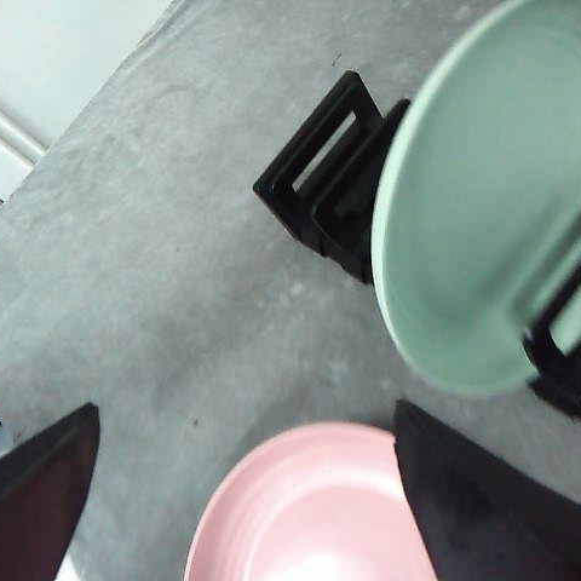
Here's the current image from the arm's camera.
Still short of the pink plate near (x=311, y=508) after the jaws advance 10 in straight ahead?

No.

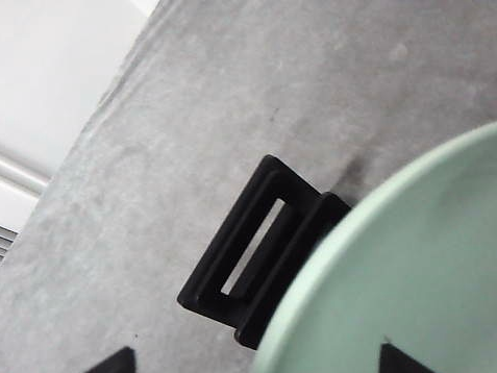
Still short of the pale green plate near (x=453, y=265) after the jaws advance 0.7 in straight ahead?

Yes.

